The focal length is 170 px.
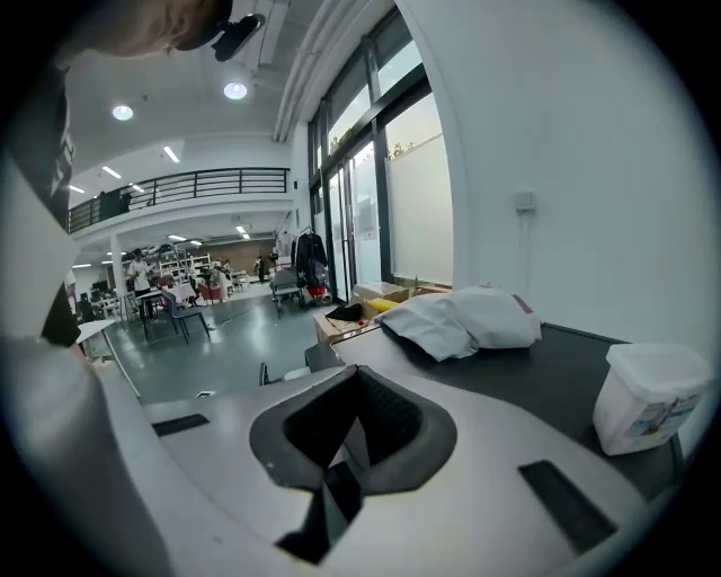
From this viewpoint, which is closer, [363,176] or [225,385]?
[225,385]

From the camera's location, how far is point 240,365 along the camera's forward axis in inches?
59.04

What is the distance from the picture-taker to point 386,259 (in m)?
1.86

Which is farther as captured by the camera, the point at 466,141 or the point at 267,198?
the point at 267,198

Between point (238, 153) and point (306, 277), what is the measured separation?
15.353ft

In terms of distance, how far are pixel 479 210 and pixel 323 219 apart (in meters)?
3.18

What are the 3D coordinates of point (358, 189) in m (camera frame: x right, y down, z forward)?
(0.001, -1.268, 2.137)

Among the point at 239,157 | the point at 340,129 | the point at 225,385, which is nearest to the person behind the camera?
the point at 225,385

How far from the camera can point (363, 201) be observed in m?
2.08

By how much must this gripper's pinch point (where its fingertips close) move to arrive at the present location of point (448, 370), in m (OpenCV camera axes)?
(0.144, 0.079, 0.118)

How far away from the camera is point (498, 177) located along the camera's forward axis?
1.908 feet

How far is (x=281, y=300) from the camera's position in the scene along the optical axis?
3.67m

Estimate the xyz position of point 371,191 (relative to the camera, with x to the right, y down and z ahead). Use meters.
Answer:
(0.151, -1.120, 1.912)

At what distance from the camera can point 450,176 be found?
0.77 metres

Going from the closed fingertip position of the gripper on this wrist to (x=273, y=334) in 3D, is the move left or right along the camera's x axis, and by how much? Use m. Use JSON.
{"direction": "left", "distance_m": 1.217}

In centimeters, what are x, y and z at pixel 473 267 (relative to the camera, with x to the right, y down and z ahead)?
(60.1, -8.2, 79.0)

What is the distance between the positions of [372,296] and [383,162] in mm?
1472

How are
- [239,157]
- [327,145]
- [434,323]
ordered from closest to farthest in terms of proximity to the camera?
[434,323]
[327,145]
[239,157]

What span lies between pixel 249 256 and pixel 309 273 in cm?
496.1

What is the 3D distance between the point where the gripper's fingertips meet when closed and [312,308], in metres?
3.24

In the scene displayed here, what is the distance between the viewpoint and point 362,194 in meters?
2.08

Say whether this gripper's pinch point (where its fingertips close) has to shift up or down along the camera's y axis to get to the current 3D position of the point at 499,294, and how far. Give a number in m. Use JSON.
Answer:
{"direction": "up", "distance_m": 0.031}

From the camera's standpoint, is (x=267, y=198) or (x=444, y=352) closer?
(x=444, y=352)

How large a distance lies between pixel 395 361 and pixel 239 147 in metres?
6.57

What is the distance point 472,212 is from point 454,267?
0.31 metres

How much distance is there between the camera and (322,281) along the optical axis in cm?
294.5

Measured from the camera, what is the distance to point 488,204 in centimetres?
66.0
